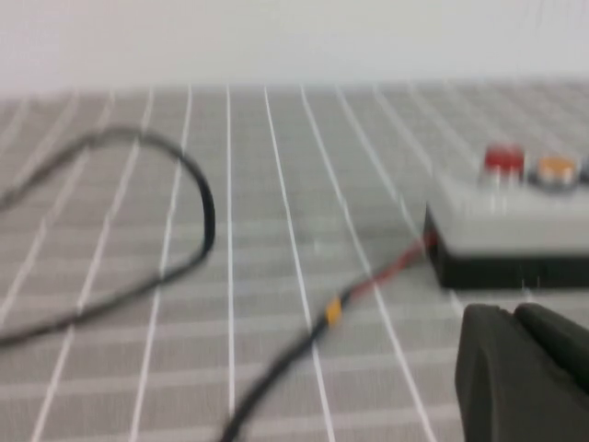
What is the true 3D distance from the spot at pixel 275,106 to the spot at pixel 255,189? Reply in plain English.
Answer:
Taking depth into account, the spot at pixel 275,106 and the spot at pixel 255,189 are 21.2 centimetres apart.
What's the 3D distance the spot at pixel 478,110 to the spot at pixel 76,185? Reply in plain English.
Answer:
A straight line from the spot at pixel 478,110 to the spot at pixel 76,185 would be 43.7 centimetres long.
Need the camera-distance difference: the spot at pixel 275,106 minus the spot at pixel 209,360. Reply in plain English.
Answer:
Compared with the spot at pixel 209,360, the spot at pixel 275,106 is farther from the lens by 35.7 centimetres.
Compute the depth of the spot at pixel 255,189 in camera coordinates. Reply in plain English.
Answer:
Seen from the camera, the spot at pixel 255,189 lies at a depth of 49.9 centimetres.
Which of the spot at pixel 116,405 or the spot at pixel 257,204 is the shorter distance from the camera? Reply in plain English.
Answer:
Of the spot at pixel 116,405 and the spot at pixel 257,204, the camera is closer to the spot at pixel 116,405.
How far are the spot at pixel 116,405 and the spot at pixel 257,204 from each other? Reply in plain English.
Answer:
Going straight from the spot at pixel 116,405 to the spot at pixel 257,204 covers 22.1 centimetres.
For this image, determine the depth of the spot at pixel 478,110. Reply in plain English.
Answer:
The distance between the lens and the spot at pixel 478,110 is 63.6 centimetres.
